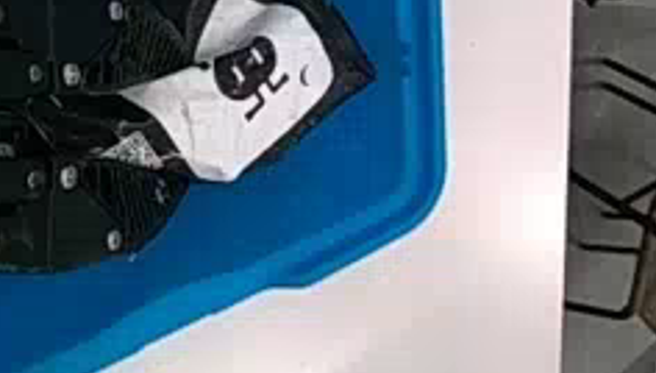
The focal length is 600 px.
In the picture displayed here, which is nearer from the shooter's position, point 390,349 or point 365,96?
point 365,96

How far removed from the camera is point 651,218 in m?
1.223

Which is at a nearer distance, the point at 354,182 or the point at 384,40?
the point at 384,40

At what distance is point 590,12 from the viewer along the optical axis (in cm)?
160.3

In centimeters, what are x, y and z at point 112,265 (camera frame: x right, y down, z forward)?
(-7.8, 2.8, 23.0)

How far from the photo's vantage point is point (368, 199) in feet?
0.821

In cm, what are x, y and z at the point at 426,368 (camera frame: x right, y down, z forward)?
(6.8, 12.4, 42.1)

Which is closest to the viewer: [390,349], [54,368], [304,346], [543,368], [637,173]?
[54,368]

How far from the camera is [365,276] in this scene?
36.0cm

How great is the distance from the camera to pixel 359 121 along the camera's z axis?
260 mm

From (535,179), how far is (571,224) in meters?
1.577

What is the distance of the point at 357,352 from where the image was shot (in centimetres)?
37.7

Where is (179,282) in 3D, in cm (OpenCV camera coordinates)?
(-5.1, 3.3, 21.9)

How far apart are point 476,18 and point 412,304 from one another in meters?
0.184

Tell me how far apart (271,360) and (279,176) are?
4.83 inches

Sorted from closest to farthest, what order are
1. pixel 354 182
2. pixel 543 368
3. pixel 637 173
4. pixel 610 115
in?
pixel 354 182
pixel 543 368
pixel 610 115
pixel 637 173

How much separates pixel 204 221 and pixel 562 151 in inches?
11.29

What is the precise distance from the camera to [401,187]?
251mm

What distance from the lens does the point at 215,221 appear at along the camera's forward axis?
24.7 cm

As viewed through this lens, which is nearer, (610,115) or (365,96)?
(365,96)

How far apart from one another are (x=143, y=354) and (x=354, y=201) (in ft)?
0.428

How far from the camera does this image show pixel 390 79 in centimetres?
23.7

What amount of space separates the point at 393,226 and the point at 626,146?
6.361 feet
